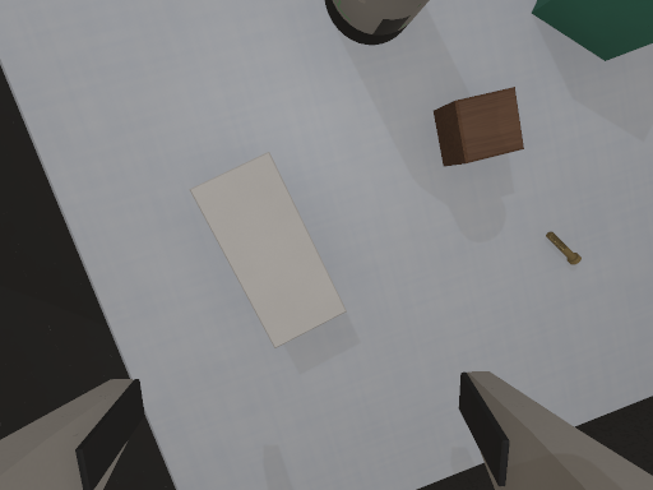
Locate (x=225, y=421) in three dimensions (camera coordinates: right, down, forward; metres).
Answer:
(-0.061, 0.107, 0.240)

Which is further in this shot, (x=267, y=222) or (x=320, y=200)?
(x=320, y=200)

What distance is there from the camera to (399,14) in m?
0.184

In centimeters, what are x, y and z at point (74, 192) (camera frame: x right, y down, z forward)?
(-13.3, -2.8, 21.0)

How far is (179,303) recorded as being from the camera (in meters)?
0.226

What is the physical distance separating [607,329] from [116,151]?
32.9 centimetres

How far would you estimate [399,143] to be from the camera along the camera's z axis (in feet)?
0.764

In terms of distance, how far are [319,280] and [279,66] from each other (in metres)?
0.118

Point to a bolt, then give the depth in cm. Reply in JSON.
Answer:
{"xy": [564, 249], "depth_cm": 25.2}

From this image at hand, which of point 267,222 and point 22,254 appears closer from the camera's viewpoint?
point 267,222

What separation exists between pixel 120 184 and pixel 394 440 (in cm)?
22.8

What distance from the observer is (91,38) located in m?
0.201

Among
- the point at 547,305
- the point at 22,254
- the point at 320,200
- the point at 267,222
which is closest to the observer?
the point at 267,222

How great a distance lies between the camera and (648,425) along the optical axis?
511 millimetres

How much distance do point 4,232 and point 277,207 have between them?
87.6cm

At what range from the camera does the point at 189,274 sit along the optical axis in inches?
8.84

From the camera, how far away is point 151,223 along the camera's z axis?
8.57 inches

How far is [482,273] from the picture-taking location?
0.828ft

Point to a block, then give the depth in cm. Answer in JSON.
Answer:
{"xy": [269, 249], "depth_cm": 19.4}
